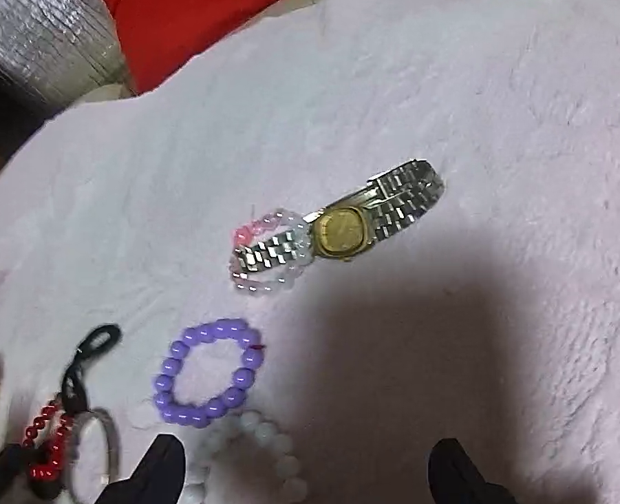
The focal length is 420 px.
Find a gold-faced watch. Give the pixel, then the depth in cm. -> (346, 228), 19.1 cm
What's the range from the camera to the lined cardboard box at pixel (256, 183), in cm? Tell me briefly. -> No lined cardboard box in view, so I can't say.
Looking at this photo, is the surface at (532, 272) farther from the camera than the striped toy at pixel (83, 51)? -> I don't see a striped toy.
